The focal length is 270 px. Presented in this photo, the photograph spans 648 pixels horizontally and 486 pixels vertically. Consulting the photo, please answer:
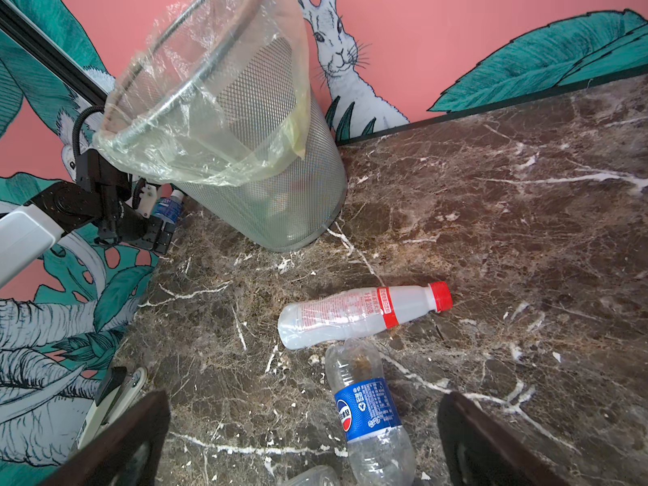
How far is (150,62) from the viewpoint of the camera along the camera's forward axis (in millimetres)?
380

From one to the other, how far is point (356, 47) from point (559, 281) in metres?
0.397

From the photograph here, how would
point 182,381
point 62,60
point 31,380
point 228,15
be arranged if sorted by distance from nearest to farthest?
point 228,15
point 182,381
point 31,380
point 62,60

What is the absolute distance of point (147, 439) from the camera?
0.075 metres

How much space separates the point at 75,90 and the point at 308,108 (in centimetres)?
60.0

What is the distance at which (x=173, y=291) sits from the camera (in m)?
0.566

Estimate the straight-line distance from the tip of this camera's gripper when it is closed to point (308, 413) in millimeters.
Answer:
286

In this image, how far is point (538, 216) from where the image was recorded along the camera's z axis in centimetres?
33.7

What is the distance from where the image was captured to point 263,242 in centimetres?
46.5

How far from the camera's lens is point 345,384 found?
277mm

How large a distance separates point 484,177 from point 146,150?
41.1 centimetres

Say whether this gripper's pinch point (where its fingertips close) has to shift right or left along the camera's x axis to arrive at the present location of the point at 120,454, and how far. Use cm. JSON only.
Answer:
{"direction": "left", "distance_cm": 4.3}

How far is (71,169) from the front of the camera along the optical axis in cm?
54.9

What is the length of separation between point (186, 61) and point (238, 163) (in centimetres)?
23.0

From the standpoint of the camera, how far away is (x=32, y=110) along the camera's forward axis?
19.65 inches

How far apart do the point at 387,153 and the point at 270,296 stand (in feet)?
0.993

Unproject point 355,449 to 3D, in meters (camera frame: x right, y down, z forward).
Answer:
(0.028, 0.180, 0.251)

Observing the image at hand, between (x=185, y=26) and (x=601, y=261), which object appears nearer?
(x=601, y=261)

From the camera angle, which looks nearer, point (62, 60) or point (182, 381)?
point (182, 381)

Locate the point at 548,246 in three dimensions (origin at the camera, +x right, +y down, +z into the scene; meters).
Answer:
(0.241, 0.004, 0.319)

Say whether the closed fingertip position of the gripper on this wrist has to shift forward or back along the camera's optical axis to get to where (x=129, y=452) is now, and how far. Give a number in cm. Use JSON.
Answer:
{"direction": "back", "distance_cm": 2.5}

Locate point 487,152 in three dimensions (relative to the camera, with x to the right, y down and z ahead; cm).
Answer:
(22.3, -11.7, 40.3)

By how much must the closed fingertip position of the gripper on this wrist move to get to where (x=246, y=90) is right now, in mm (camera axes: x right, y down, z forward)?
(-64, -186, 159)

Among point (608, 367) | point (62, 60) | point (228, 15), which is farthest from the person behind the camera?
point (62, 60)

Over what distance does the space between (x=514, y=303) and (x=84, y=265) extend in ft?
2.552

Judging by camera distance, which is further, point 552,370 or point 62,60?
point 62,60

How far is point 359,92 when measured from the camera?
1.628 feet
